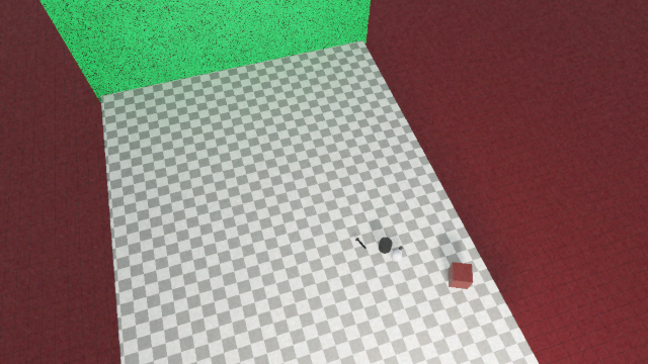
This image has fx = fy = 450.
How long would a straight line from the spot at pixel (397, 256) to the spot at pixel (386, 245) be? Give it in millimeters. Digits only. 37
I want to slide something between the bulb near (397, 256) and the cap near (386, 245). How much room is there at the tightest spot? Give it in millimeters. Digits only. 8
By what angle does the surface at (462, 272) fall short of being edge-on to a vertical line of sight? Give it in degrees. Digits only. 90
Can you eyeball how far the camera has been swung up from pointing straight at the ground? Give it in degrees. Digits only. 33
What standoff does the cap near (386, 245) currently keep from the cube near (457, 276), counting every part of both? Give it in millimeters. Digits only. 141
